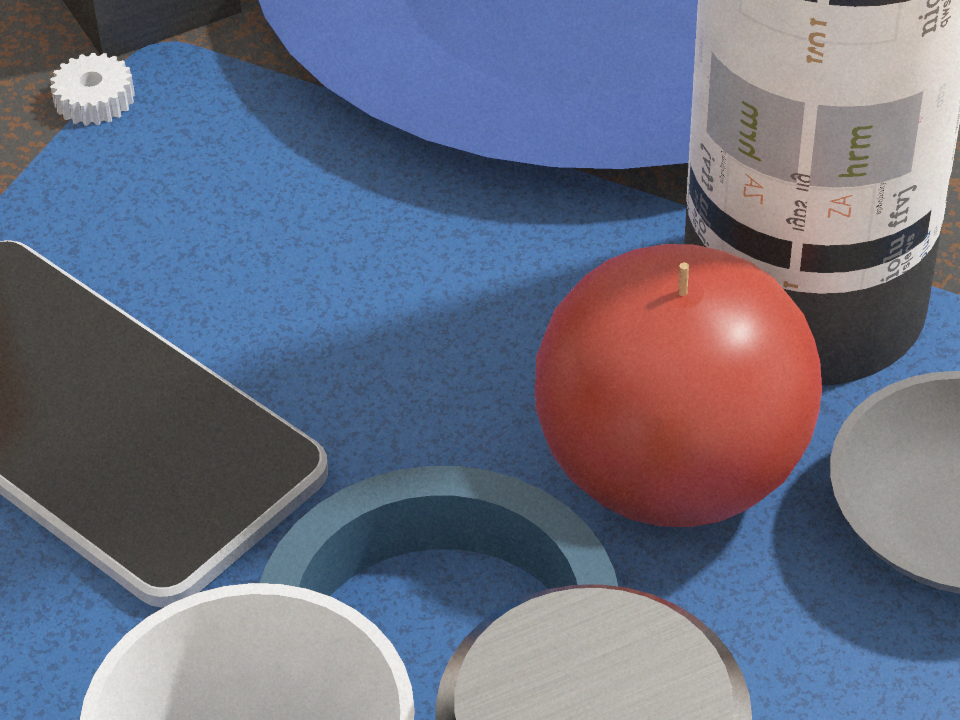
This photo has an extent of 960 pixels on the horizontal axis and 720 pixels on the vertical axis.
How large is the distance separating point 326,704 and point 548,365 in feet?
0.456

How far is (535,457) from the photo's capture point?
0.703m

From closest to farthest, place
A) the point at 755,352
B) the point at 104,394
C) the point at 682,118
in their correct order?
1. the point at 755,352
2. the point at 104,394
3. the point at 682,118

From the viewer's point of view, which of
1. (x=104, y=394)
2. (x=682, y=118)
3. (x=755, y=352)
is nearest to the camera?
(x=755, y=352)

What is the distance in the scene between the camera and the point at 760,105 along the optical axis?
64.7cm

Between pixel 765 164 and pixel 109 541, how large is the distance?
0.211m

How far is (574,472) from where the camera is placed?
2.163 feet

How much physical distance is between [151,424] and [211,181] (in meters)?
0.113

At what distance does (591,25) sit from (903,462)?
217 millimetres

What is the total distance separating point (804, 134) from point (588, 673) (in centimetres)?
20.3

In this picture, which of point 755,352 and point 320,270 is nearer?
point 755,352

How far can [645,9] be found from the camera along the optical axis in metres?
0.834

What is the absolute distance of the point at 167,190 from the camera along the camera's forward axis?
783 mm

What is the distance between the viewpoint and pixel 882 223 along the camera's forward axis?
2.207ft

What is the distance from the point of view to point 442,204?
0.776 metres

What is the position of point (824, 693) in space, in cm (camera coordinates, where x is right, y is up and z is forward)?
(9.2, -9.0, 64.4)

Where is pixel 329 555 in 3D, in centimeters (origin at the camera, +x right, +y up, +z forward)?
(-4.1, -5.4, 65.8)

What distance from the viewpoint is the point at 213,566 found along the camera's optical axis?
2.196 feet

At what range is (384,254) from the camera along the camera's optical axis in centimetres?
76.1

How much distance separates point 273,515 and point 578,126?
0.181m

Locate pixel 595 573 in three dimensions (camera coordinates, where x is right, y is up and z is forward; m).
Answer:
(0.031, -0.057, 0.643)

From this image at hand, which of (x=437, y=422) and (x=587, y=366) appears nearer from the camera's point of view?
(x=587, y=366)
